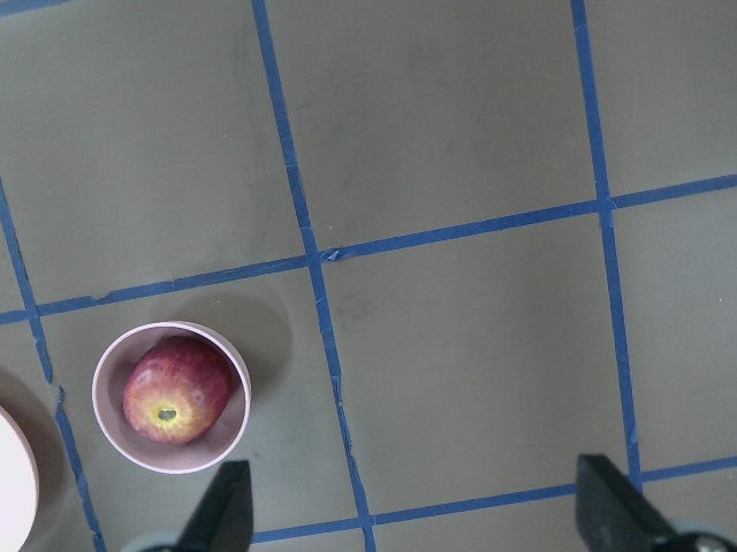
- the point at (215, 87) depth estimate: 0.411 metres
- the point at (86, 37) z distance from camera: 0.407 metres
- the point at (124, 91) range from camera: 0.413 metres
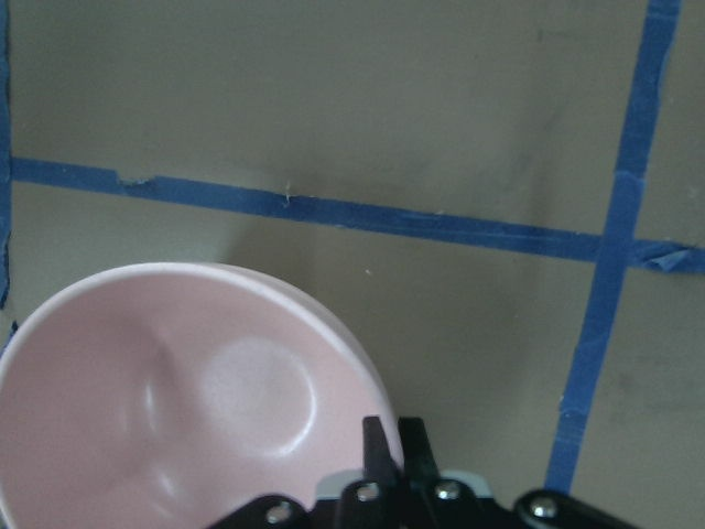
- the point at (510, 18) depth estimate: 0.166 metres
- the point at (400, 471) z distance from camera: 0.134 metres
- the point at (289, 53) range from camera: 0.180 metres
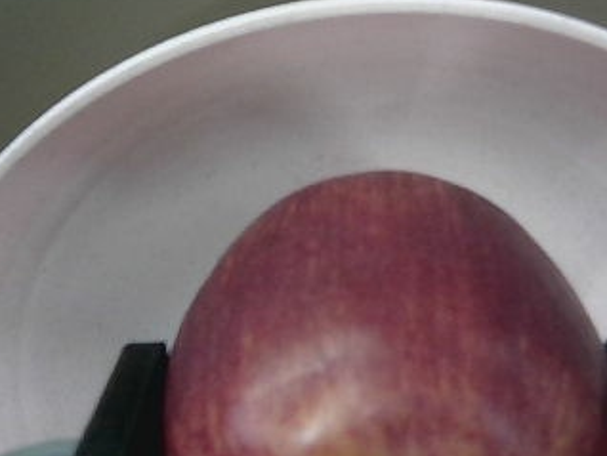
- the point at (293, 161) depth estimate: 0.178 metres
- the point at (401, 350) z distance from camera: 0.122 metres
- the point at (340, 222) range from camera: 0.142 metres
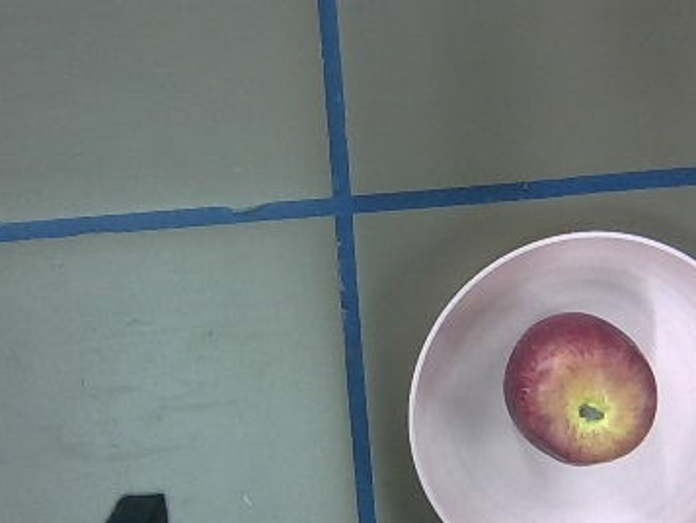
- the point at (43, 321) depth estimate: 0.497 metres
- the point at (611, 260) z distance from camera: 0.483 metres
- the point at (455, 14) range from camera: 0.486 metres
